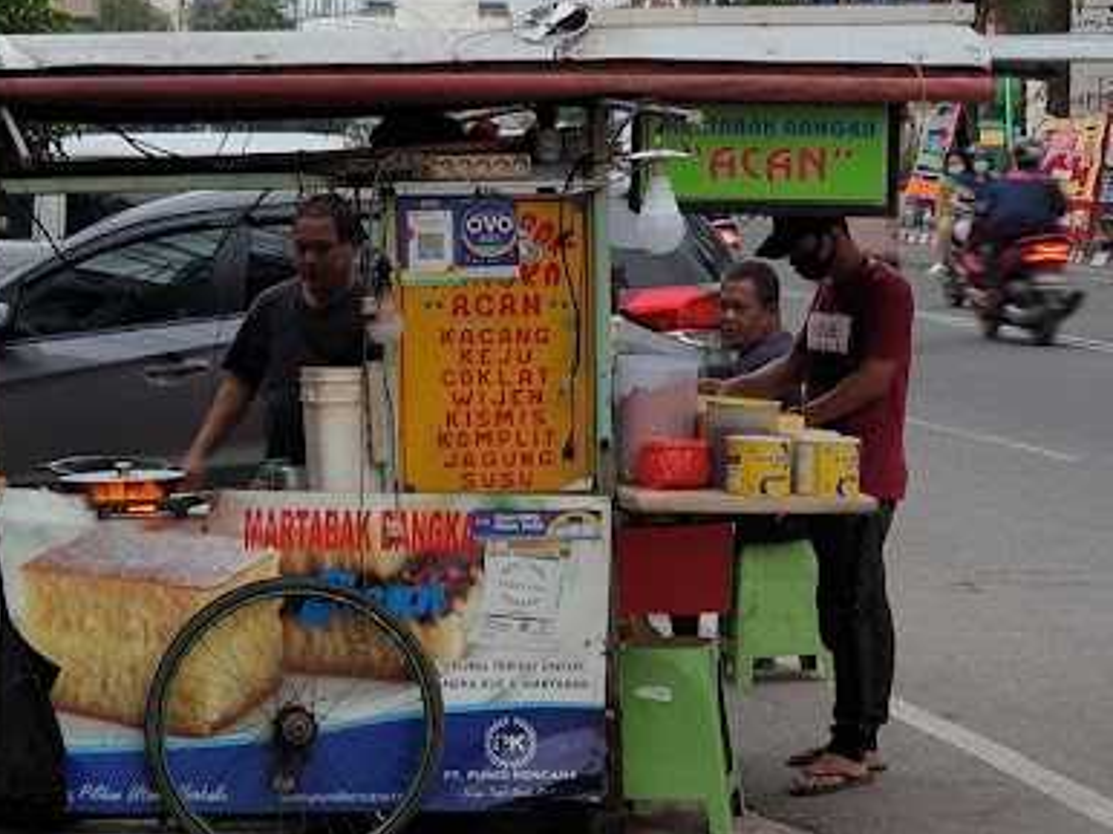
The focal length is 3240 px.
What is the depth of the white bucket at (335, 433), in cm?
882.8
